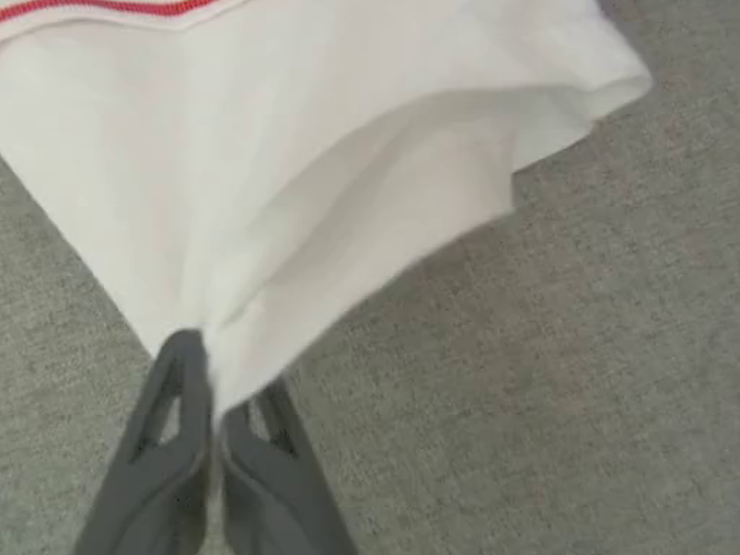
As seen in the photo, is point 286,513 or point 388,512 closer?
point 286,513

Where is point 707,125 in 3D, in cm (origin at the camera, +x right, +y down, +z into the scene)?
(8.2, -3.7, 19.0)

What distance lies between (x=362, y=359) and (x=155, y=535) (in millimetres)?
89

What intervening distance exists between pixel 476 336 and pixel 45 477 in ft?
0.314

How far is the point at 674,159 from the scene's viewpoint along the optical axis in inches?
7.27

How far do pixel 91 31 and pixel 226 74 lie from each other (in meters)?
0.034

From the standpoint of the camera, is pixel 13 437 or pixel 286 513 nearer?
pixel 286 513

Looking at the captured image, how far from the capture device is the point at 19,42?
0.500 feet

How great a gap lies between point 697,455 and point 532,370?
0.038m

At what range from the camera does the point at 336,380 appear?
0.151 m

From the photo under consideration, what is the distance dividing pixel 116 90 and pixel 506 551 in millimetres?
127

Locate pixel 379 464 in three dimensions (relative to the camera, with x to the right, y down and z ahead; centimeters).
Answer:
(0.2, 3.9, 14.8)

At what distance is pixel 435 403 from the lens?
0.504ft

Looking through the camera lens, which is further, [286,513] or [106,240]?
[106,240]

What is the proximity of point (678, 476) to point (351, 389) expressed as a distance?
0.070 meters

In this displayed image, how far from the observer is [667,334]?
16.8 centimetres

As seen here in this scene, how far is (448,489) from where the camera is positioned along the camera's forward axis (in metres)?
0.149

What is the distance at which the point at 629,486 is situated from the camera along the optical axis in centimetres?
15.6

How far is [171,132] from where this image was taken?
14.8 centimetres

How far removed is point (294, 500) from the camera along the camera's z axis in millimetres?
72

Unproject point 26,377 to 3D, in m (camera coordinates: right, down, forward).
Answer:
(-0.072, 0.021, 0.140)
